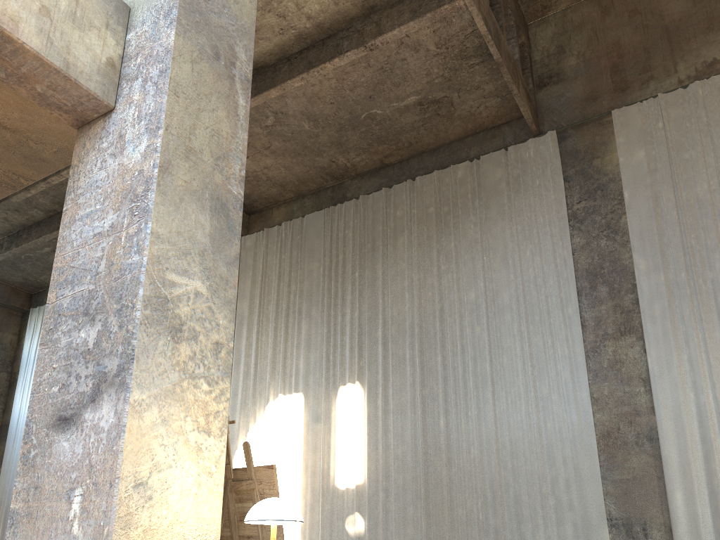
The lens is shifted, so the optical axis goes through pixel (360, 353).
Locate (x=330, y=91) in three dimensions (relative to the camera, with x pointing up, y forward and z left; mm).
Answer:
(4883, 11494, 543)

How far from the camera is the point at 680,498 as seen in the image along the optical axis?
8.82 metres

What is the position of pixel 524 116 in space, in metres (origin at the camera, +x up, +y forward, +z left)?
(4.34, 11.32, -3.01)

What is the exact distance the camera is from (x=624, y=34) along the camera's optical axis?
1151cm

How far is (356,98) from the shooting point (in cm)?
1169

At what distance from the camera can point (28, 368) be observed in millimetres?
18569

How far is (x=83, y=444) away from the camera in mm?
2643

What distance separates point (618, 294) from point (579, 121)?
3.59m

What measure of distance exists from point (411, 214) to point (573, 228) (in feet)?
10.8

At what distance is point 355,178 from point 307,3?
4.66 metres

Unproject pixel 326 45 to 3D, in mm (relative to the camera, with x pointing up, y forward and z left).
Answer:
(5117, 10258, 554)

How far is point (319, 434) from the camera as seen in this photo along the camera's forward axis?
488 inches

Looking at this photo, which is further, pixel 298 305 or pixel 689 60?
pixel 298 305

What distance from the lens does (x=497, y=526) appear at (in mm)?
10065

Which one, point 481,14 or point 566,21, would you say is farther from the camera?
point 566,21

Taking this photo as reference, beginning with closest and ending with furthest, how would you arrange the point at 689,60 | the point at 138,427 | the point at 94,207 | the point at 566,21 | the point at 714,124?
the point at 138,427 < the point at 94,207 < the point at 714,124 < the point at 689,60 < the point at 566,21

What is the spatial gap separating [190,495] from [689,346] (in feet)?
28.6

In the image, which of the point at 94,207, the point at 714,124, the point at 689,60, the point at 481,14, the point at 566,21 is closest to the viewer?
the point at 94,207

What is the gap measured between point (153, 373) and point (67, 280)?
2.61 ft

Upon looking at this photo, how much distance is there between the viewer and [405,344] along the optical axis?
39.1 ft

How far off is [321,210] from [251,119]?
2643 mm

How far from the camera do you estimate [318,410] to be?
12567 millimetres

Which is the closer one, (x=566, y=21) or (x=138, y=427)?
(x=138, y=427)
